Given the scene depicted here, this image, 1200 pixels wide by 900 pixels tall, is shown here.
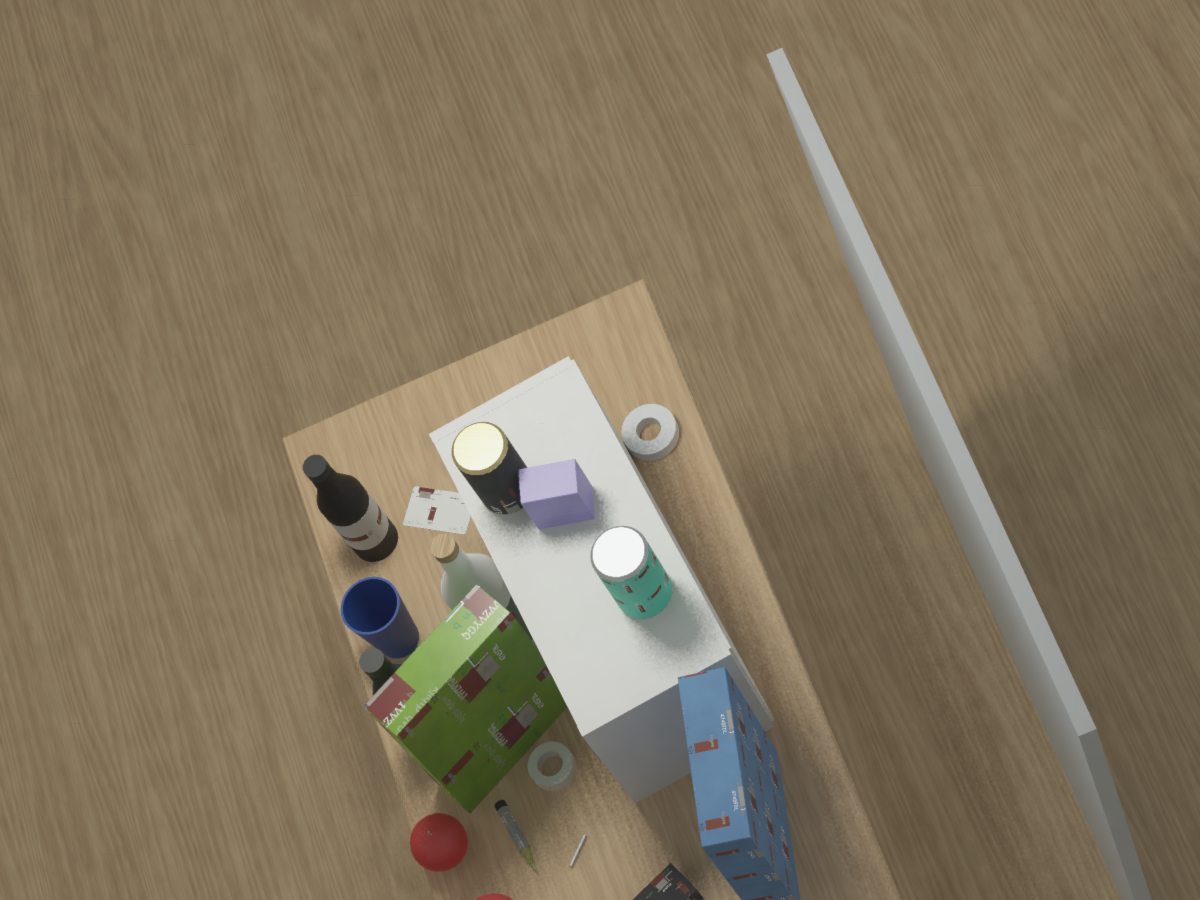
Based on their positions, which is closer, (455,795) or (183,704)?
(455,795)

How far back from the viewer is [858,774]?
435.6 centimetres

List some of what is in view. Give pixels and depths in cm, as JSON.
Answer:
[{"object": "can", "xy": [631, 572], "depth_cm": 327.6}, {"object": "bottle", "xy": [351, 511], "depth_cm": 365.4}]

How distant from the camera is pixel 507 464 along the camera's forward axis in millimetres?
3392

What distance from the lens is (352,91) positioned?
16.690 feet

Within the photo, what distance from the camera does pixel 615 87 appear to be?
4.956 meters

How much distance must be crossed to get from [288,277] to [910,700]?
1302mm

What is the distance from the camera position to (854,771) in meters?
4.359

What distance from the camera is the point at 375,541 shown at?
12.250ft

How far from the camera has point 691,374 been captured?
4698 mm

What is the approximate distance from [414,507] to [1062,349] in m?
1.224

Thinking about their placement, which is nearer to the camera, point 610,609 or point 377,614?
point 610,609

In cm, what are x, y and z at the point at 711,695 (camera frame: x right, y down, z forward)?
(12.2, 26.8, 327.6)

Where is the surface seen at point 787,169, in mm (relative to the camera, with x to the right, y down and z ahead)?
(300, -449, 4807)

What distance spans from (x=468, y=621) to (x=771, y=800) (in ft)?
1.308

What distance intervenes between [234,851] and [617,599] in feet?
4.644

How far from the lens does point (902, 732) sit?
4.365m
